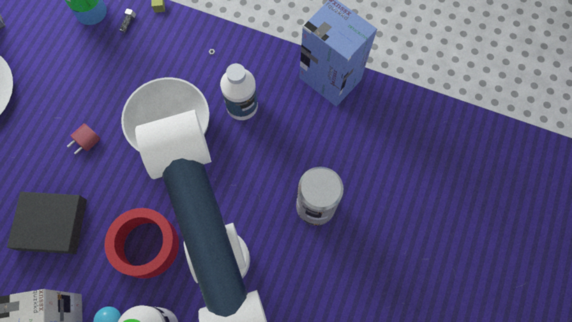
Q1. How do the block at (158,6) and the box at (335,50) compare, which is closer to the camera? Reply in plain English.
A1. Between the box at (335,50) and the block at (158,6), the nearer to the camera turns out to be the box.

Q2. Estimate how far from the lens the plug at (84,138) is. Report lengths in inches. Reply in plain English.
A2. The plug at (84,138) has a depth from the camera of 32.4 inches.

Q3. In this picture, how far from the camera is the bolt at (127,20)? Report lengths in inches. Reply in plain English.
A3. The scene depth at the bolt at (127,20) is 35.9 inches.

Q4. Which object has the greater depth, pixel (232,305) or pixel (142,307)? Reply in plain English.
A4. As for pixel (232,305) and pixel (142,307), the farther away is pixel (142,307).

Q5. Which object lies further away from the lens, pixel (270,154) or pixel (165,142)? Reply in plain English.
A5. Measured from the camera, the farther of pixel (270,154) and pixel (165,142) is pixel (270,154).

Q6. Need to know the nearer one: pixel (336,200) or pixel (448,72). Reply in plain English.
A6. Checking pixel (336,200) against pixel (448,72), the one with less depth is pixel (336,200).

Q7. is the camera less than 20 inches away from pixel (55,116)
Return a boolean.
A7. false

